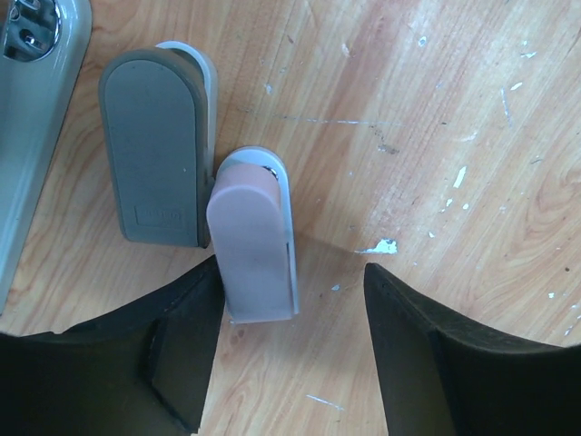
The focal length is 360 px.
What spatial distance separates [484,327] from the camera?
8.1 centimetres

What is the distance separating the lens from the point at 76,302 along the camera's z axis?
0.160m

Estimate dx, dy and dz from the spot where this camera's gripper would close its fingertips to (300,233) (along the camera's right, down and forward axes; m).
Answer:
(0.002, -0.013, 0.001)

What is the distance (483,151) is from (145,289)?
0.155 meters

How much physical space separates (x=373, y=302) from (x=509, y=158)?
0.262 ft

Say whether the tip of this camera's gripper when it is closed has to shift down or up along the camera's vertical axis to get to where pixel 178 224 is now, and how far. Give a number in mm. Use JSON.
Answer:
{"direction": "up", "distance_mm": 17}

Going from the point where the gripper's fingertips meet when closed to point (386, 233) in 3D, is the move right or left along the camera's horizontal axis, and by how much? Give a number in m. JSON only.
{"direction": "right", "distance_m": 0.039}

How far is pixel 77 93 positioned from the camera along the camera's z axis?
127 millimetres

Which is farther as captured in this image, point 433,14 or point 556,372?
point 433,14

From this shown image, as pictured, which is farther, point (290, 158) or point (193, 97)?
point (290, 158)

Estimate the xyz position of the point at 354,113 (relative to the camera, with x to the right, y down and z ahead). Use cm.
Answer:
(2.2, -4.1, 13.3)

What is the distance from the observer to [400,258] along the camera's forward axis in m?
0.156

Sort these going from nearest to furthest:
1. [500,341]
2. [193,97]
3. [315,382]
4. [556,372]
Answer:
[556,372] → [500,341] → [193,97] → [315,382]

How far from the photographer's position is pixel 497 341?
0.225ft

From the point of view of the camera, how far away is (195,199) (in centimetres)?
10.8

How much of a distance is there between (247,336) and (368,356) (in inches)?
2.40

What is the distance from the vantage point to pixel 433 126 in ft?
0.444

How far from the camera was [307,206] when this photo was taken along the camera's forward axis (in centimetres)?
14.6

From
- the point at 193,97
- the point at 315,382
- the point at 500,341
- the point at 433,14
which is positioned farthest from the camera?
the point at 315,382

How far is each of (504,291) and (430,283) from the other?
0.036 meters

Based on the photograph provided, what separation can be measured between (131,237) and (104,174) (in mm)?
42

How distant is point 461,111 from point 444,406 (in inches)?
4.24

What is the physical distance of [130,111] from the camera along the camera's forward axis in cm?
9.2

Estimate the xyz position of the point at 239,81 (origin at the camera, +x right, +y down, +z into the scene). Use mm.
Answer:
(-21, -50, 128)

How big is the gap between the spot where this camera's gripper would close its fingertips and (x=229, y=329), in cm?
4.9

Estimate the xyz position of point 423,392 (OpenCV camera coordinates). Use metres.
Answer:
(0.028, 0.038, 0.077)

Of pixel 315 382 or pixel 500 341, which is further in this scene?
pixel 315 382
